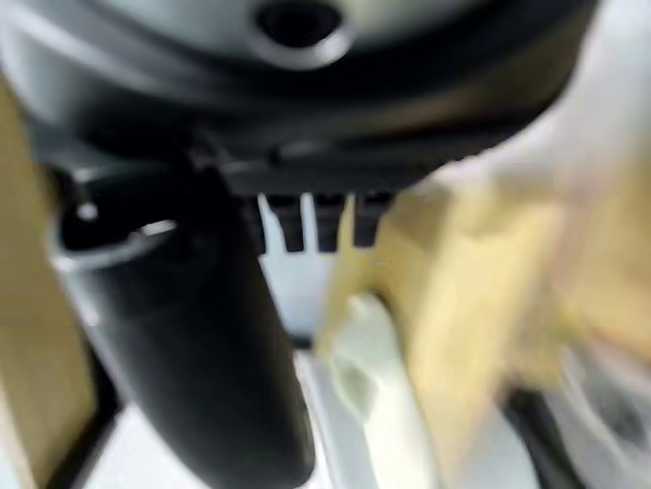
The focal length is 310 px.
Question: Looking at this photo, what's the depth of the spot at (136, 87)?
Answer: 4.2 centimeters from the camera.

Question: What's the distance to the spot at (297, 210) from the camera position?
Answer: Around 13.0 centimeters.

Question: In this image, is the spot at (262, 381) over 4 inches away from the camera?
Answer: Nope

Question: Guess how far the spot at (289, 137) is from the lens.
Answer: The camera is 5.0 centimeters from the spot at (289, 137).

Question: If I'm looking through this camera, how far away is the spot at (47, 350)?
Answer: Roughly 23.8 centimeters from the viewpoint.

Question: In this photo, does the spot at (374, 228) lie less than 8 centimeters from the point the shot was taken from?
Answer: Nope

